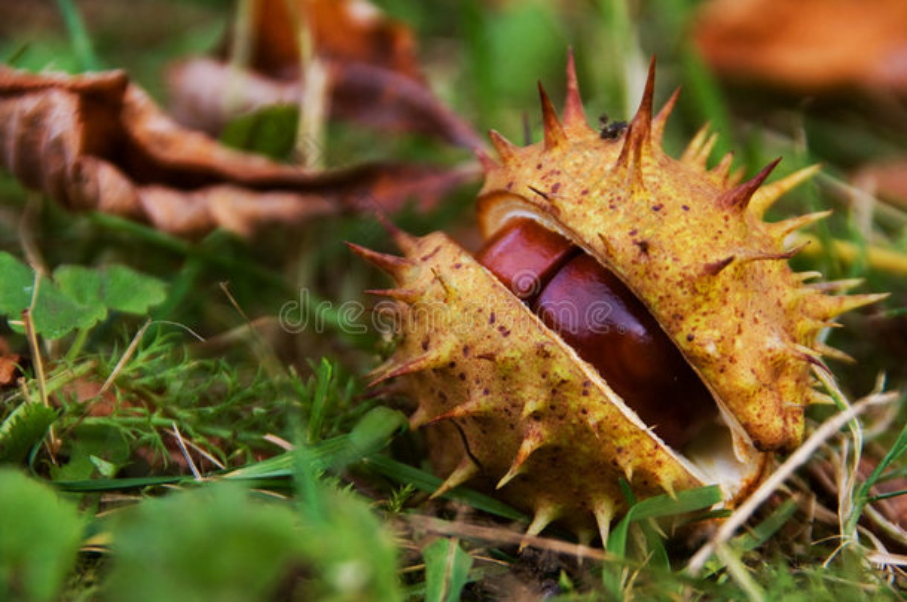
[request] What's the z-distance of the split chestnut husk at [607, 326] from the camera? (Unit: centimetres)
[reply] Depth: 15.3 cm.
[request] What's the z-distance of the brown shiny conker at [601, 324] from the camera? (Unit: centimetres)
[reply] Depth: 15.3 cm.
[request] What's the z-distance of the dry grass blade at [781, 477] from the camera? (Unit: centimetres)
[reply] Depth: 14.6 cm.
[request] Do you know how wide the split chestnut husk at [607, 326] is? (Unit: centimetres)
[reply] I'd estimate 5.4 cm.
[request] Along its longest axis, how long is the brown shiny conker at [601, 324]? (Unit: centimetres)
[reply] Maybe 3.5 cm.
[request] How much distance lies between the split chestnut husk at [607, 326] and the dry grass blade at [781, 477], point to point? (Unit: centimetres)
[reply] roughly 2.7 cm
